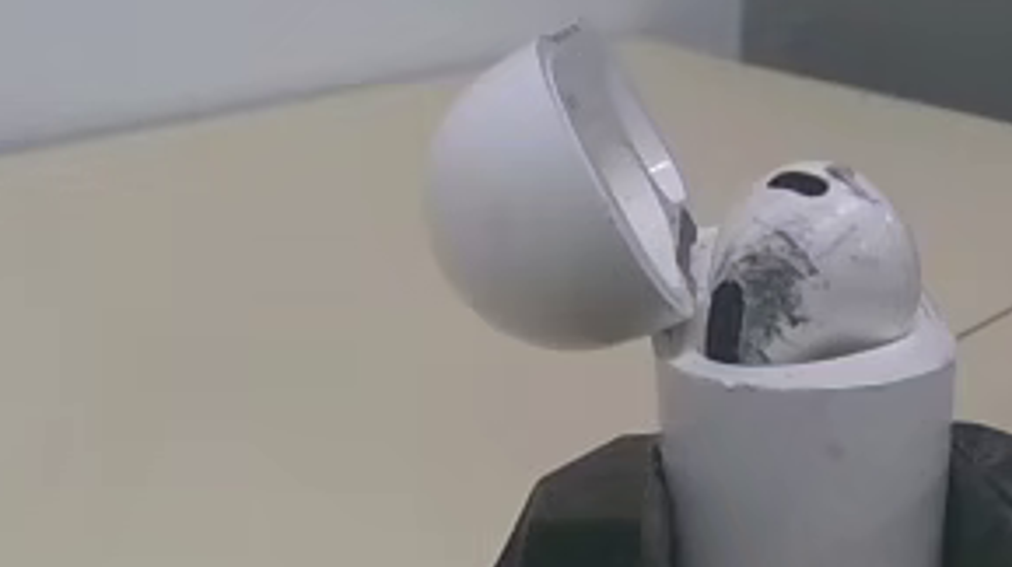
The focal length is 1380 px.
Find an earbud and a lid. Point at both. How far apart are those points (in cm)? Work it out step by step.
Earbud: at (817, 274), depth ≈ 8.6 cm
Lid: at (551, 187), depth ≈ 8.8 cm
Difference across the image ≈ 1.8 cm
Depth difference = 8.8 - 8.6 = 0.2 cm
Straight-line distance = sqrt(difference across the image^2 + depth difference^2) = sqrt(1.8^2 + 0.2^2) = 1.8 cm
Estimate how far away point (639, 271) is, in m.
0.088
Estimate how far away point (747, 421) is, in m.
0.083
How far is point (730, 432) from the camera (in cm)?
8.4
